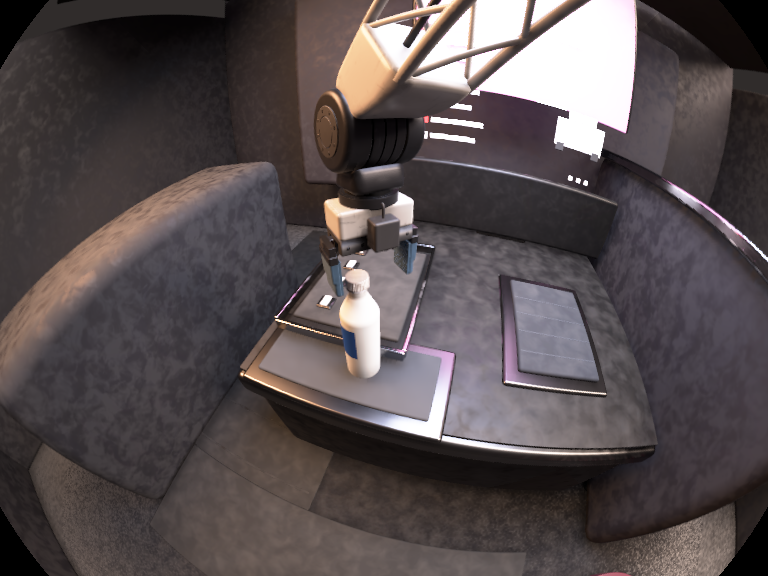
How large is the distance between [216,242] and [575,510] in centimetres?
146.3

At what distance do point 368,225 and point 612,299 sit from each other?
97.2 centimetres

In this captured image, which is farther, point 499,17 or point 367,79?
point 499,17

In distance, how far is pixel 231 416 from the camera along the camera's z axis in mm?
790

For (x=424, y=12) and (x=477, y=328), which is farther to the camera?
(x=477, y=328)

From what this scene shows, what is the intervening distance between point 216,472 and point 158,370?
0.39 metres

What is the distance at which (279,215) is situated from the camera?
3.255 ft

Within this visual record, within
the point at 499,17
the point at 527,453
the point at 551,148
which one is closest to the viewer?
the point at 527,453

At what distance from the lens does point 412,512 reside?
22.96 inches

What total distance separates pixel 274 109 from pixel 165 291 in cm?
148.7

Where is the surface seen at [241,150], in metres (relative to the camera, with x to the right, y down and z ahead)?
(-1.094, -1.056, 1.654)

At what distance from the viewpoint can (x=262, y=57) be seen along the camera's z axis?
3.807 feet

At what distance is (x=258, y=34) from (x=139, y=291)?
180.0 centimetres

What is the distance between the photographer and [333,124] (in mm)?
209

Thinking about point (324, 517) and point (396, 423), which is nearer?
point (396, 423)

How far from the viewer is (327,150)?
0.24 meters

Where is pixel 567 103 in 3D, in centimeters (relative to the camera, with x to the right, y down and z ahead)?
(54.5, -54.8, 52.2)

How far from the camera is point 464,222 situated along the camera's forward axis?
922mm

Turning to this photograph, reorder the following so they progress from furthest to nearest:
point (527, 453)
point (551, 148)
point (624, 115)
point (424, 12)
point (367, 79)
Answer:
point (551, 148) > point (624, 115) > point (527, 453) > point (367, 79) > point (424, 12)

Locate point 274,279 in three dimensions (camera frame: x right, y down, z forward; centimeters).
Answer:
(-45.8, -3.6, 105.1)

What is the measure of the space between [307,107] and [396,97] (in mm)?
1261

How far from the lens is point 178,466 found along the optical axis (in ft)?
1.85

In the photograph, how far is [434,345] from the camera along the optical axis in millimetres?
545
